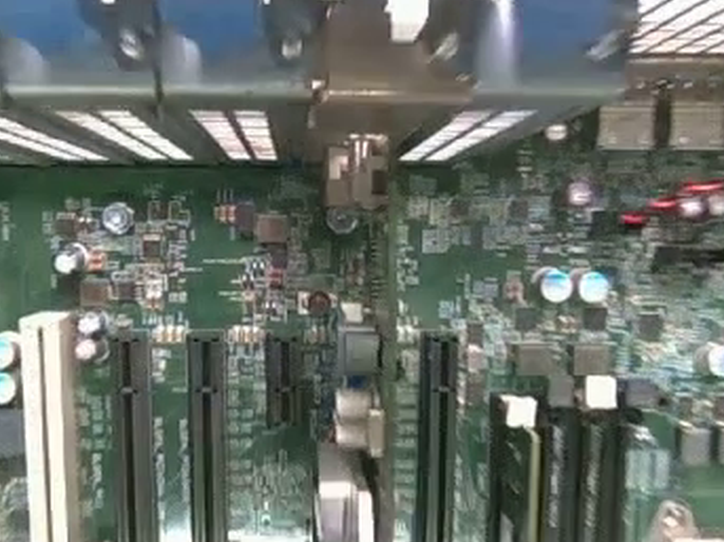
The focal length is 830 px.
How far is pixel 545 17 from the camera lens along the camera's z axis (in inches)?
4.11

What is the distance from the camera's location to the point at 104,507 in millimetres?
217

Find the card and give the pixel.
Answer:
(343, 534)

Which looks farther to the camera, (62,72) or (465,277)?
(465,277)

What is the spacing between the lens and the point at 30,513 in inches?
8.46

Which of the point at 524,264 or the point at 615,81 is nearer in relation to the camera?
the point at 615,81

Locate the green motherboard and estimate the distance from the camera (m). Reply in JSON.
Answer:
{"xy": [659, 302], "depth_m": 0.228}

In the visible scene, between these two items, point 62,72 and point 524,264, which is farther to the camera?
point 524,264

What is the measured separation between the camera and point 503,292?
0.224 m

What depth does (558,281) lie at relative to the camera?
21.8 cm

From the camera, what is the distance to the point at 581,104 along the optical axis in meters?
0.123

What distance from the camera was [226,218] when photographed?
0.717 feet

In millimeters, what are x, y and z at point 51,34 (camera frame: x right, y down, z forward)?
(-38, -29, 102)

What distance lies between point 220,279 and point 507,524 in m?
0.101

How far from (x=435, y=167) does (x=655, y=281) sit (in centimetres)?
6.7

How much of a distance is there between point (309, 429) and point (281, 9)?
13.6 centimetres

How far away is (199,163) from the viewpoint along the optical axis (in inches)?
8.35

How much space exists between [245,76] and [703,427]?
0.565 ft

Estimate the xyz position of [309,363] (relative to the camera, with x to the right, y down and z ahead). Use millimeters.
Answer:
(-14, 25, 221)
